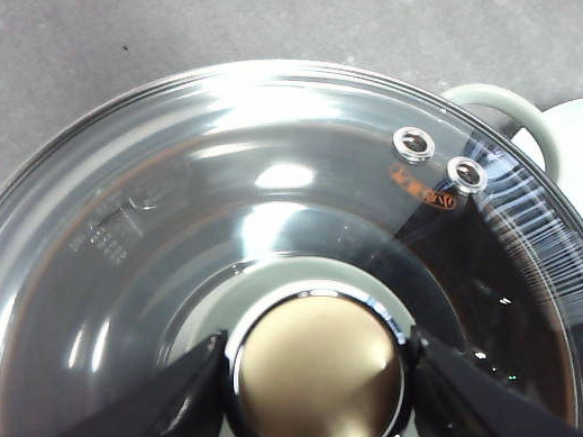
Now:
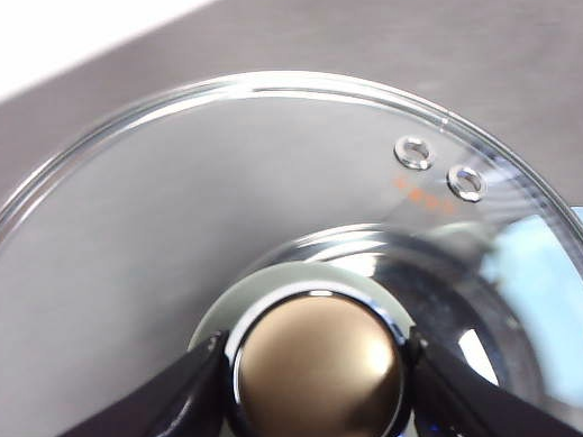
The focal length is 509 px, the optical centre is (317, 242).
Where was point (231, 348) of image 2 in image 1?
moved
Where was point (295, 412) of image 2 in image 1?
moved
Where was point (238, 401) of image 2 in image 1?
moved
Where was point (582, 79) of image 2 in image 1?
out of view
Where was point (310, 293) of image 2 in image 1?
moved
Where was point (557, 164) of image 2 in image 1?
[576, 38]
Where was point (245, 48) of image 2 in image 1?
out of view
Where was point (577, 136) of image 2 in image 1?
out of view
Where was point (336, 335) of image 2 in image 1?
moved
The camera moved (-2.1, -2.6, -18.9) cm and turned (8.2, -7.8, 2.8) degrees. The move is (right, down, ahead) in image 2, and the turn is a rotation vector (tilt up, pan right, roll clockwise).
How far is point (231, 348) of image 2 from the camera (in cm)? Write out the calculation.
In image 1: it moved, so can't triangulate
Depth by eye ≈ 11.6 cm
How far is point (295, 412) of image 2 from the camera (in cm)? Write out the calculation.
In image 1: it moved, so can't triangulate
Depth by eye ≈ 10.6 cm
